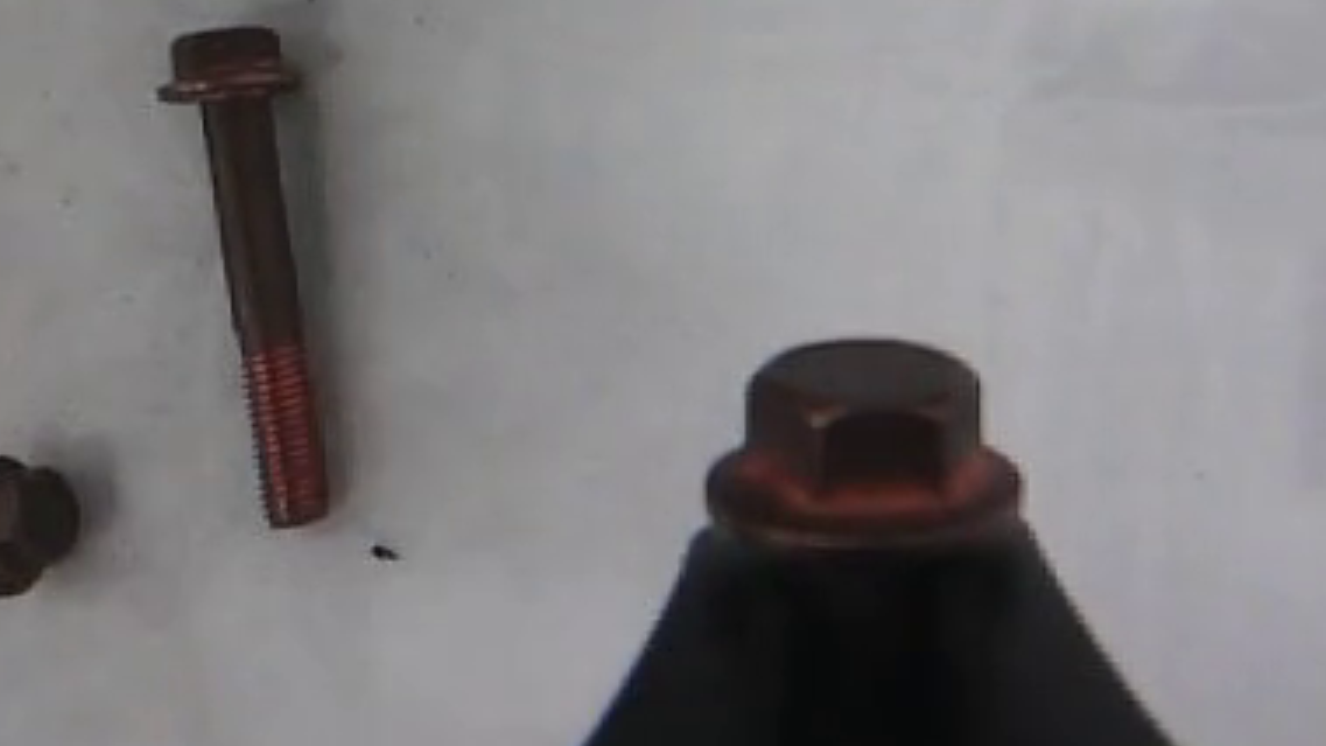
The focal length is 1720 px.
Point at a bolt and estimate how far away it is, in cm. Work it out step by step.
Position in the image: (229, 71)
Edges: (223, 29), (256, 455)
Apparent size = √((256 − 223)² + (455 − 29)²) = 427 px
Actual size ≈ 6.2 cm
Depth = focal length × actual size ÷ apparent size = 1720 × 6.2 ÷ 427 = 25.0 cm
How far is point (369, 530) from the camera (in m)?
0.257
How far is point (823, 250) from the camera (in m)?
0.252
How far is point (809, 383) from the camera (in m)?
0.100
